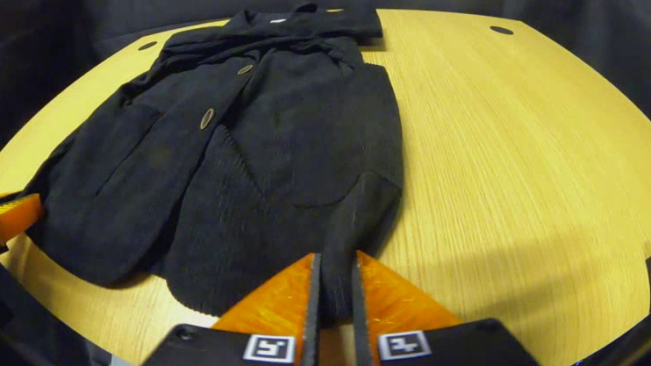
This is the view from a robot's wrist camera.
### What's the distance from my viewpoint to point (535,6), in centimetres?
51.7 centimetres

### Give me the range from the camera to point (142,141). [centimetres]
23.2 centimetres

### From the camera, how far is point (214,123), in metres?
0.233 metres

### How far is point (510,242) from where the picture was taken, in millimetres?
146 millimetres

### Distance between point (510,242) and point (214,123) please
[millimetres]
246 millimetres

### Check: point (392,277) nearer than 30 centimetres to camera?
Yes

